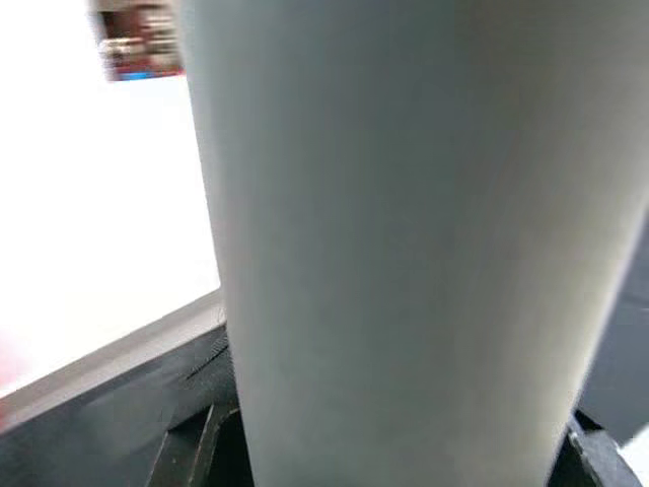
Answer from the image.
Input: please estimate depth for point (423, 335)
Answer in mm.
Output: ~45 mm
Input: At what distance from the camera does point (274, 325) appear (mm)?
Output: ~49 mm
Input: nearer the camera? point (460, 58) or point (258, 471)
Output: point (460, 58)
